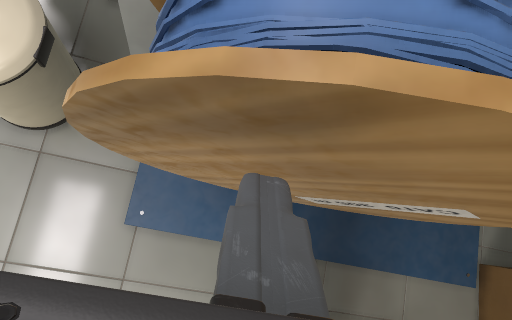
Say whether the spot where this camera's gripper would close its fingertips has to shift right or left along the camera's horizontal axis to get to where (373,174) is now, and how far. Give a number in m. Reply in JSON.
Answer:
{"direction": "right", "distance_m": 0.080}

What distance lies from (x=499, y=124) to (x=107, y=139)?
287mm

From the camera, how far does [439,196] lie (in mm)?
278

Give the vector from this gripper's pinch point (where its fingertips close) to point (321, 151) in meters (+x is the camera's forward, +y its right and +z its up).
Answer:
(0.059, 0.037, 0.020)

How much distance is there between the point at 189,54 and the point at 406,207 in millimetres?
307

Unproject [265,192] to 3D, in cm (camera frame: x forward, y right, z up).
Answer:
(13.3, 0.4, -1.2)

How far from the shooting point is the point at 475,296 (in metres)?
1.257

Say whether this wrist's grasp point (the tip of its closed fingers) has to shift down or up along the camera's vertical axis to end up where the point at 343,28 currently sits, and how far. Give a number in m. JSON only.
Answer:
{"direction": "up", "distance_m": 0.080}

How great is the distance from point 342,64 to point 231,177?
291 millimetres

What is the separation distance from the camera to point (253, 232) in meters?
0.107

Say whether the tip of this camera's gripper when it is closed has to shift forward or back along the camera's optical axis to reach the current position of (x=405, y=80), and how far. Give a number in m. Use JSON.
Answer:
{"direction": "back", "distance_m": 0.034}

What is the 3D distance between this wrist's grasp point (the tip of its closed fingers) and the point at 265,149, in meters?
0.085

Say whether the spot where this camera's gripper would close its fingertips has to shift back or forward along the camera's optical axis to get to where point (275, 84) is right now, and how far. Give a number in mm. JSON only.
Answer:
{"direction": "back", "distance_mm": 23}

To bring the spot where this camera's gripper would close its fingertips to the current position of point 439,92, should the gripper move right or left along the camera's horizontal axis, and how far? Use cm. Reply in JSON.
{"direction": "right", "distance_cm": 5.9}

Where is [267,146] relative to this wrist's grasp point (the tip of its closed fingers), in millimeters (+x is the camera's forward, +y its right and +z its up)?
(72, 5, 24)

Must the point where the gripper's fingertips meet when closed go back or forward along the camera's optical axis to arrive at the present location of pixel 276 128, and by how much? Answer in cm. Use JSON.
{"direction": "forward", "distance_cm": 3.1}

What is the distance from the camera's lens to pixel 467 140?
148 millimetres

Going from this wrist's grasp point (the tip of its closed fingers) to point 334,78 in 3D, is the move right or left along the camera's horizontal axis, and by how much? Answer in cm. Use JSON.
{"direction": "right", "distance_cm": 2.4}

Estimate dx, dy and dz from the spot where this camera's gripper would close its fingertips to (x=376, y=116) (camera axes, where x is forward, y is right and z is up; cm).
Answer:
(-1.1, 4.6, 3.3)

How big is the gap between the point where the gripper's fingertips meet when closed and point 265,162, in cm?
12.6
